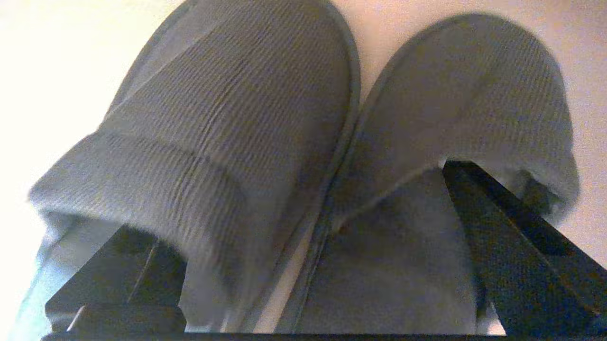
Operator: The spot at column 365, row 57 is how far from the camera (centimeters)?
Robot: 16.7
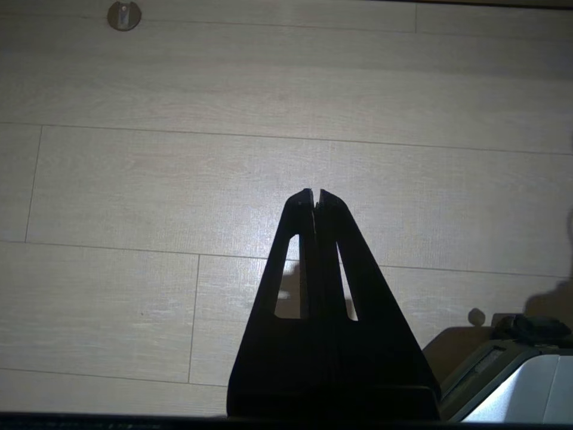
Operator: The spot at column 79, row 288 is how far from the camera (centimeters)?
Robot: 60.5
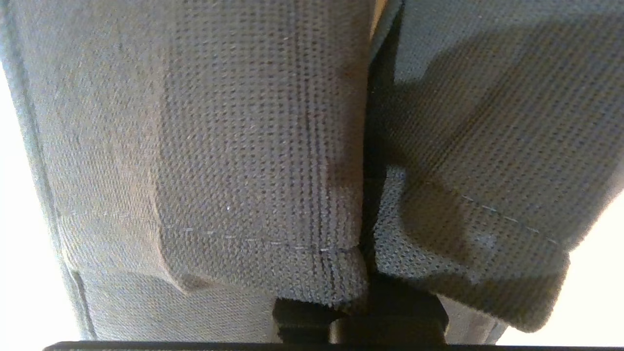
Operator: The spot at column 608, row 310 is how far from the camera (centimeters)?
Robot: 22.6
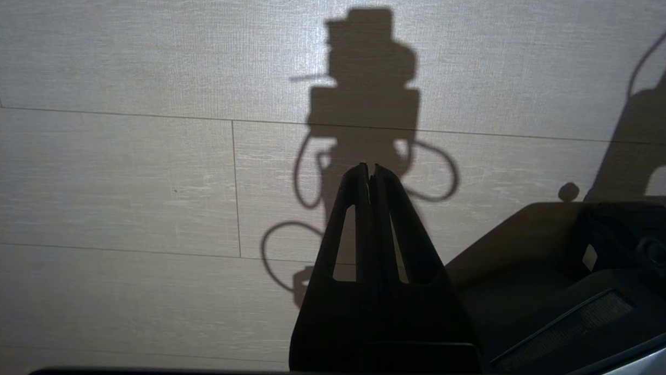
Operator: The spot at column 201, row 244 is how far from the camera (centimeters)?
Robot: 50.0
